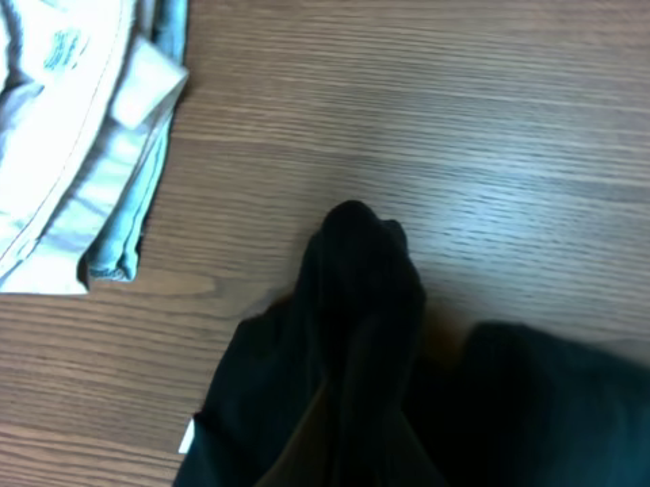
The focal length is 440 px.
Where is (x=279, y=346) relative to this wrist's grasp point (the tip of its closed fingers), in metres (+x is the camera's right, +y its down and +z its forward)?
(-0.033, 0.029, 0.174)

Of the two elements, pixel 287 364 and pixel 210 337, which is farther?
pixel 210 337

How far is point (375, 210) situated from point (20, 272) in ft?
0.648

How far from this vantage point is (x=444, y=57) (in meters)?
0.262

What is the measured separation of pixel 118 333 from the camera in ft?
0.998

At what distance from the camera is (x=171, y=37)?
272 mm

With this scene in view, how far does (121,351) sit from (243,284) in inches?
3.81

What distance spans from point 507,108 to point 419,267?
110 mm

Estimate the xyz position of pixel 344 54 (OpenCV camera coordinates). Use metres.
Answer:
(0.013, -0.116, 0.271)

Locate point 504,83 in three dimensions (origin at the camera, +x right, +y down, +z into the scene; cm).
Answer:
(10.8, -9.7, 25.7)

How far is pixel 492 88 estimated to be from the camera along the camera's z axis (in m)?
0.258

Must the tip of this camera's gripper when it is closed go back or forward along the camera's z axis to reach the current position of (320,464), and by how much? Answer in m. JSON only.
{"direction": "back", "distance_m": 0.035}

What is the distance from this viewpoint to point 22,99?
23.5 cm

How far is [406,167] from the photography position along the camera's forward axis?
0.269 meters

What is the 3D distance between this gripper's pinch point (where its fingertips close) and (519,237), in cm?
20.5

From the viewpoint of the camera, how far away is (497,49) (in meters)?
0.257

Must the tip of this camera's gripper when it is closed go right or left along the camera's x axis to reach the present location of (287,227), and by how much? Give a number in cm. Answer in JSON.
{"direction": "left", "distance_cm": 2.9}

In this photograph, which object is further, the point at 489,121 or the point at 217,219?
the point at 217,219

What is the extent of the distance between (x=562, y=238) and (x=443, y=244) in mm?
72

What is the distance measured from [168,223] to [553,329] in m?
0.254

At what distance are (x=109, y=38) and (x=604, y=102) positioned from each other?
0.276m

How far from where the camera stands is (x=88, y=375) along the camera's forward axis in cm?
31.0

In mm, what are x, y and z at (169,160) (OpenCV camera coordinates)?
(-99, -54, 291)

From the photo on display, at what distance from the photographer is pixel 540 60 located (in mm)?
253
